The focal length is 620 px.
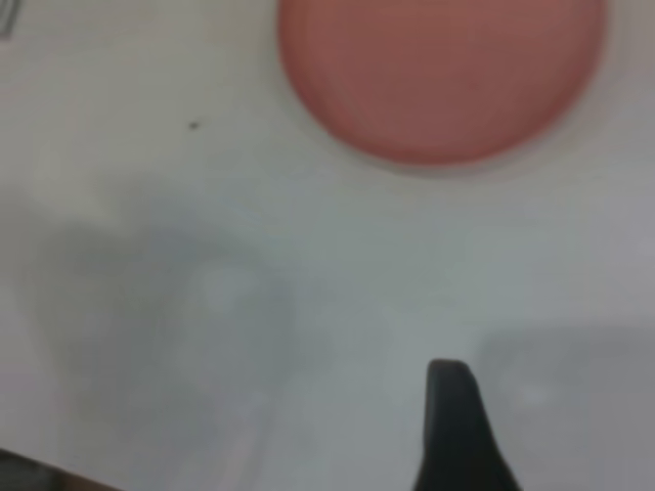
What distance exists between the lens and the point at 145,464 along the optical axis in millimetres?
398

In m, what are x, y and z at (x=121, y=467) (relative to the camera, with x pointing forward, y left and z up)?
(0.401, 0.128, -0.139)

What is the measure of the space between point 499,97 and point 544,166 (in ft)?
0.167

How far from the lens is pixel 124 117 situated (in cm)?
44.5

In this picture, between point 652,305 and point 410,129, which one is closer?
point 652,305

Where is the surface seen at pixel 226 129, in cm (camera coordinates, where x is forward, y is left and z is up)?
(42.7, 6.5, 8.3)

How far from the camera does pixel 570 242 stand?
1.204 feet

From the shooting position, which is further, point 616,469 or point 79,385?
point 79,385

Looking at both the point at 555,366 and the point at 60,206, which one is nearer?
the point at 555,366

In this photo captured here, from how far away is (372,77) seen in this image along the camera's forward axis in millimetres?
407

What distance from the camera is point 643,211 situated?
36.2 cm

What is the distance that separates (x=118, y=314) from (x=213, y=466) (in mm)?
119

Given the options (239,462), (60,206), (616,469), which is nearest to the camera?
(616,469)

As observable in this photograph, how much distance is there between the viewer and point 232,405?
39.2 centimetres

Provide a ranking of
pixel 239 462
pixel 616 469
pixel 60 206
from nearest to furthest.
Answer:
pixel 616 469
pixel 239 462
pixel 60 206

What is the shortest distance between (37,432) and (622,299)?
0.376m

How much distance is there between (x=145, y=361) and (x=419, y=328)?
17.9 centimetres

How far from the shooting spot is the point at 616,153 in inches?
14.61

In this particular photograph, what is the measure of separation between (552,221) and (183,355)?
0.801 feet

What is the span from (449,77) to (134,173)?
22.2cm

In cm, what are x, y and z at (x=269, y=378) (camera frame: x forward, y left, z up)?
(39.0, 3.3, -8.0)

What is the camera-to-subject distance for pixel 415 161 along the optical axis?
393 mm

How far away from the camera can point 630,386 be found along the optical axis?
1.134 ft
